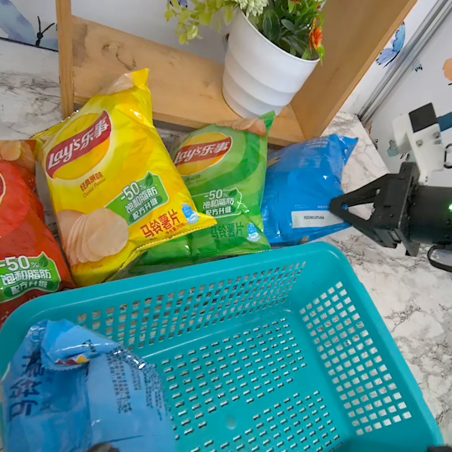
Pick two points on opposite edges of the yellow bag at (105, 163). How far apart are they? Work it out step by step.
Actual span ≈ 16.4 cm
Edge pixels: (80, 108), (145, 250)
Span in pixels = √((145 - 80)² + (250 - 108)²) = 156 px
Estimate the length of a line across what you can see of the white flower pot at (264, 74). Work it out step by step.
Actual span ≈ 10.4 cm
Edge pixels: (226, 55), (293, 96)
Span in pixels = √((293 - 226)² + (96 - 55)²) = 79 px
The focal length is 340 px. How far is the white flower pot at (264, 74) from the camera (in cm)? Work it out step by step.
Distance from the camera = focal length × actual span / span in pixels = 340 × 10.4 / 79 = 44.8 cm
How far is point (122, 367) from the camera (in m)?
0.182
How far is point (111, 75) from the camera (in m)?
0.424
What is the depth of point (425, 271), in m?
0.692
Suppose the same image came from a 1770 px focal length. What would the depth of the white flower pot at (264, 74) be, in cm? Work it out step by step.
Distance from the camera = focal length × actual span / span in pixels = 1770 × 10.4 / 79 = 233.0 cm
